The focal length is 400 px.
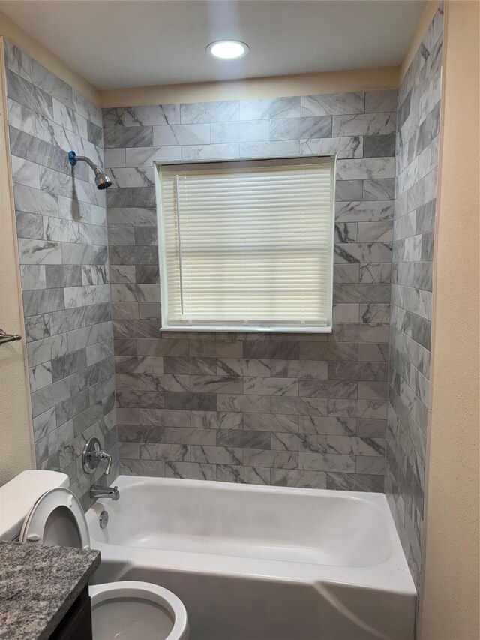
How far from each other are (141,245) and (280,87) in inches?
45.8

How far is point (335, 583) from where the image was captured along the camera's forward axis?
165cm

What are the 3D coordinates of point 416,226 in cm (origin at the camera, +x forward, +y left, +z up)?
(168, -75, 39)

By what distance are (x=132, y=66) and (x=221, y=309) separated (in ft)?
4.43

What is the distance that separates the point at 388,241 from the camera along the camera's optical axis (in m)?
2.15

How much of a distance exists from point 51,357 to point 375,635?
185cm

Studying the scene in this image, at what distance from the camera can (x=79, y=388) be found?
209cm

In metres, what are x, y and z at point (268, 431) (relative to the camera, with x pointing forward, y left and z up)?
(2.39, -0.17, -0.67)

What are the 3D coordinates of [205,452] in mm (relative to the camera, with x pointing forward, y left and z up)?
(2467, 216, -816)

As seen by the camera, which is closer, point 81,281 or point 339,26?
point 339,26

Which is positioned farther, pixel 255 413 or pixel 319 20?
pixel 255 413

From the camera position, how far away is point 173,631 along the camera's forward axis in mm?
1397

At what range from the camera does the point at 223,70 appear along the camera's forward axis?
2.06 meters

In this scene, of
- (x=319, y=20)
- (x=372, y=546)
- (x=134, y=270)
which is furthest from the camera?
(x=134, y=270)

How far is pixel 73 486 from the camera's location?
2.01 m

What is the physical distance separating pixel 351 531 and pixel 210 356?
1259 millimetres

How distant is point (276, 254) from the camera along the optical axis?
2322mm

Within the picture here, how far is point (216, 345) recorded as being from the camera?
2385 millimetres

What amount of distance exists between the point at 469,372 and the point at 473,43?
89cm

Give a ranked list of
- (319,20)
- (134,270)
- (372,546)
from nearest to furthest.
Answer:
(319,20), (372,546), (134,270)

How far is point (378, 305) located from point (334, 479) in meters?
1.05

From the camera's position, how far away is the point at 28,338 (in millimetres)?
1700
